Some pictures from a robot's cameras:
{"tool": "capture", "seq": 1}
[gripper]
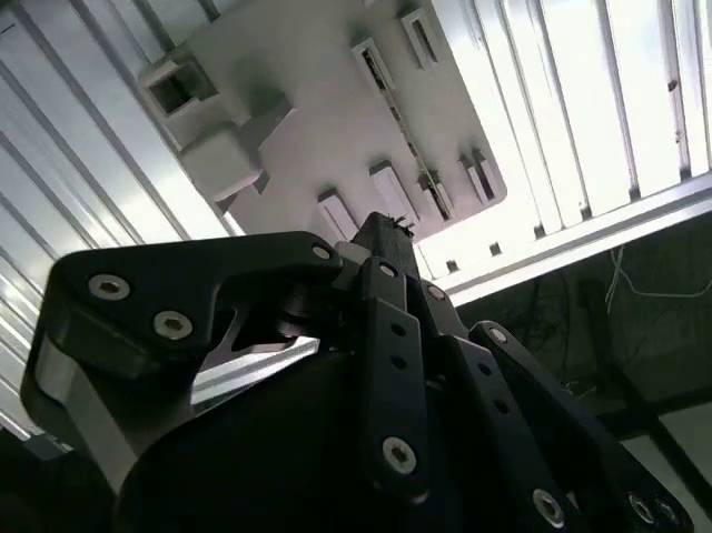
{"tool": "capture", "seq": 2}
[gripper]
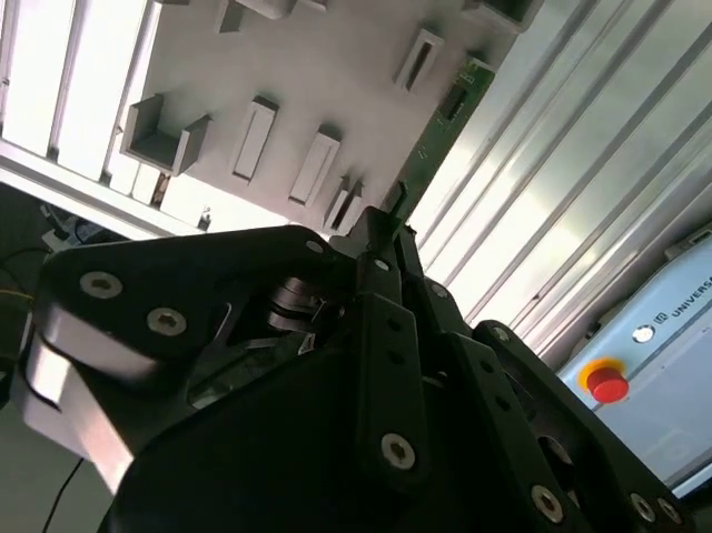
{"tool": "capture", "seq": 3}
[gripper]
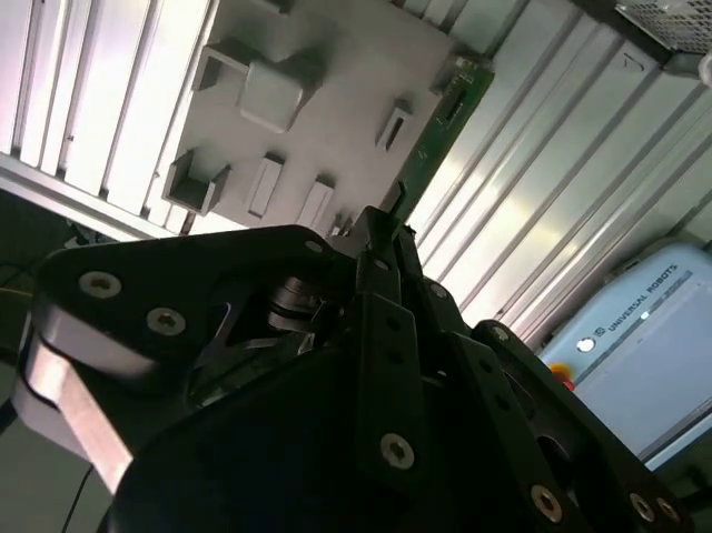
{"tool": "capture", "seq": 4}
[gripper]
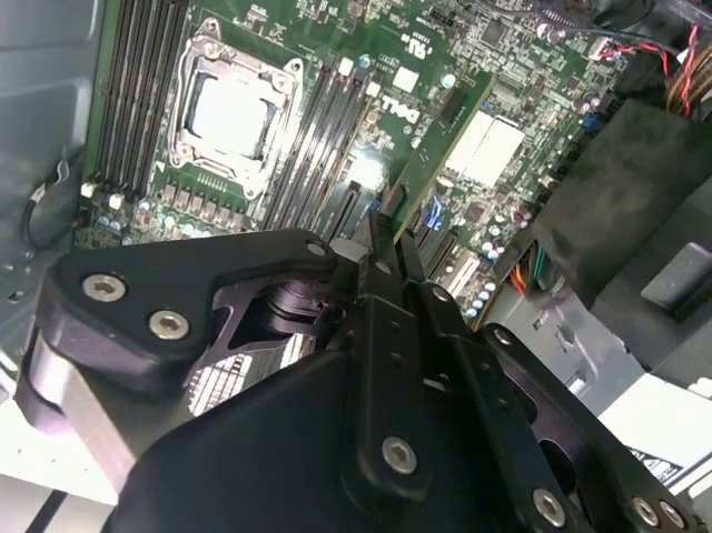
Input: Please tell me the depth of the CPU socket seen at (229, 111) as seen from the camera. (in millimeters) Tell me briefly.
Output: I'd say 287 mm.
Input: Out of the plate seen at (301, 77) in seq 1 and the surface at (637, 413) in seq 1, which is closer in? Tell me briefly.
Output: Should be the plate seen at (301, 77) in seq 1.
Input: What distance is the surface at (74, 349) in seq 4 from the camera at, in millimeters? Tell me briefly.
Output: Depth: 66 mm.
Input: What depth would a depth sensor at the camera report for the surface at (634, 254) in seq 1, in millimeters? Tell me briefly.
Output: 1295 mm, roughly.
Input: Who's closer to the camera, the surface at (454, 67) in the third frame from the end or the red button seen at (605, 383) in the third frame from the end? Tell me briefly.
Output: That's the surface at (454, 67) in the third frame from the end.
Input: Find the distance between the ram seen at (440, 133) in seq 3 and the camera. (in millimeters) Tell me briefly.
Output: 161 mm from the camera.
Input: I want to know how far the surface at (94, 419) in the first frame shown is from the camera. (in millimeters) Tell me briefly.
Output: Estimated at 68 mm.
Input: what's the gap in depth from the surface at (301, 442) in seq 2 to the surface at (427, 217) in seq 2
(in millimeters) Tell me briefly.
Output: I'd say 279 mm.
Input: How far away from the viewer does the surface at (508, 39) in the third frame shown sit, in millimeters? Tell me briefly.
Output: 331 mm.
